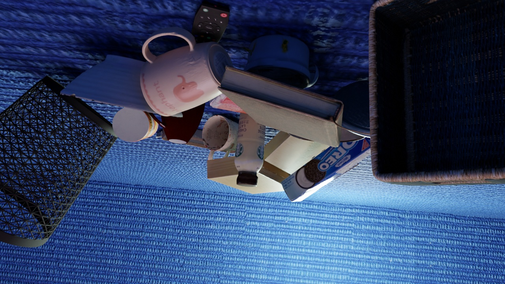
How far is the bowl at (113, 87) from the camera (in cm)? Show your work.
Edge pixels: (60, 92), (153, 110)
Real size ~ 14.3 cm
Size in the image = sqrt((153 - 60)**2 + (110 - 92)**2) = 95 px
Focal length ~ 360 px
Depth = focal length * real size / size in the image = 360 * 14.3 / 95 = 54.2 cm
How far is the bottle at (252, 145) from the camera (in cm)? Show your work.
Edge pixels: (249, 115), (241, 186)
Real size ~ 13.8 cm
Size in the image = sqrt((249 - 241)**2 + (186 - 115)**2) = 71 px
Depth = focal length * real size / size in the image = 360 * 13.8 / 71 = 70.0 cm
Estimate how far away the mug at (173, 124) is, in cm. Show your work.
Edge pixels: (150, 114), (204, 104)
Real size ~ 10.8 cm
Size in the image = sqrt((204 - 150)**2 + (114 - 104)**2) = 55 px
Depth = focal length * real size / size in the image = 360 * 10.8 / 55 = 70.7 cm
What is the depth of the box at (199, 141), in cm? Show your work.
Edge pixels: (158, 131), (235, 146)
Real size ~ 21.9 cm
Size in the image = sqrt((235 - 158)**2 + (146 - 131)**2) = 78 px
Depth = focal length * real size / size in the image = 360 * 21.9 / 78 = 101.1 cm
